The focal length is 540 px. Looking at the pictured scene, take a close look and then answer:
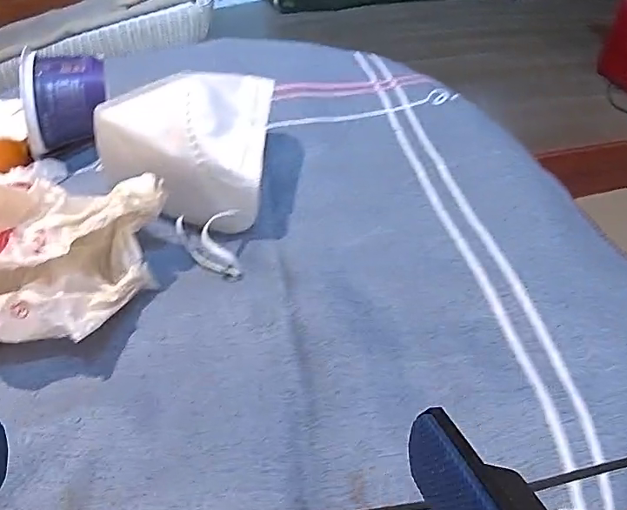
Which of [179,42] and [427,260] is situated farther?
[179,42]

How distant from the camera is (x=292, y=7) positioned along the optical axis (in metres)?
2.186

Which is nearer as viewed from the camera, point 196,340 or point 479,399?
point 479,399

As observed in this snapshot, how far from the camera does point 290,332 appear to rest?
0.227 meters

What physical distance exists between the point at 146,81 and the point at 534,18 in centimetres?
207.2

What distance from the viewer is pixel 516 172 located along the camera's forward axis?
305 mm

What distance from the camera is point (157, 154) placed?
0.914 ft

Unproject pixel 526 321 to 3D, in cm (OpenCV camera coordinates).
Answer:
(9.1, 2.7, 21.4)

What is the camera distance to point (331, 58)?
45.3cm

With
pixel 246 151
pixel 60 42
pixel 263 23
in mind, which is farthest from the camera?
pixel 263 23

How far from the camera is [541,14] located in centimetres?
204.7

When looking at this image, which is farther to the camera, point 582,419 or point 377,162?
point 377,162

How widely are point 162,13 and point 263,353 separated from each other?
52.14 inches

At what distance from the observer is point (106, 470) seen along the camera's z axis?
0.565 feet

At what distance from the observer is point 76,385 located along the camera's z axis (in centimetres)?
20.6

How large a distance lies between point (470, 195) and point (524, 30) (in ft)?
6.465

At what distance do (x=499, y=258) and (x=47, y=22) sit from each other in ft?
5.444

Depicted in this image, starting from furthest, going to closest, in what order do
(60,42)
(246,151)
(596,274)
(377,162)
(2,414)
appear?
(60,42), (377,162), (246,151), (596,274), (2,414)

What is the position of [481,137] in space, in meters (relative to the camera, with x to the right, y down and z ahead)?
(0.112, -0.077, 0.338)

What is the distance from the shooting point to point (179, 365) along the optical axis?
215 millimetres

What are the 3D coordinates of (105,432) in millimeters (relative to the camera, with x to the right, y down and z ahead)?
(-78, 68, 186)

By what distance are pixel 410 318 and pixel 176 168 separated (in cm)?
14.4
